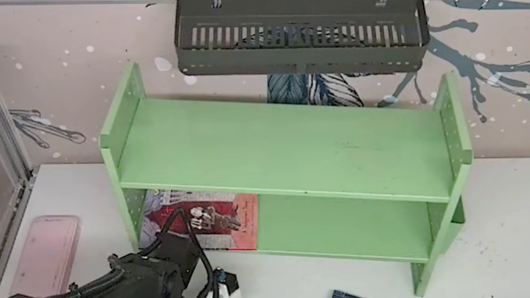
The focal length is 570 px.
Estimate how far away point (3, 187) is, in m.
1.24
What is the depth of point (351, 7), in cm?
95.3
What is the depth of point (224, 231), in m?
0.95
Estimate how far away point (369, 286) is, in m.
1.03
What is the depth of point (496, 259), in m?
1.08
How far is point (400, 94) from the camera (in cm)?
115.0
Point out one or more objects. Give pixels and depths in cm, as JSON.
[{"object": "black hanging slotted basket", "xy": [218, 30], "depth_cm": 95.3}]
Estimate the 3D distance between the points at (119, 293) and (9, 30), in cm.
65.5
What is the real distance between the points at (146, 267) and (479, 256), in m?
0.66
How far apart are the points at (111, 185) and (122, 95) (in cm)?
13.4
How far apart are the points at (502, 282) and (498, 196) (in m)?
0.21
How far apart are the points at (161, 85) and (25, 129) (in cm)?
32.3
